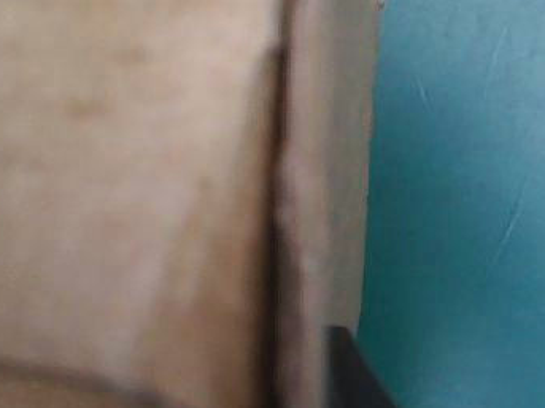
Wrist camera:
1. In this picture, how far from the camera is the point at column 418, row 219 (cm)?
28.0 cm
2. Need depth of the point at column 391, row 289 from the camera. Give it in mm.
283 mm
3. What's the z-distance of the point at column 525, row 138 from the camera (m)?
0.270 m
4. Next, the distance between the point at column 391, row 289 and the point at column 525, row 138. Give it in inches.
2.8 in
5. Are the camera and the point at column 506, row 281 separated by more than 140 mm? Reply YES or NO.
YES
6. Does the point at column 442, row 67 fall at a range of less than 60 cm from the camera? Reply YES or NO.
YES
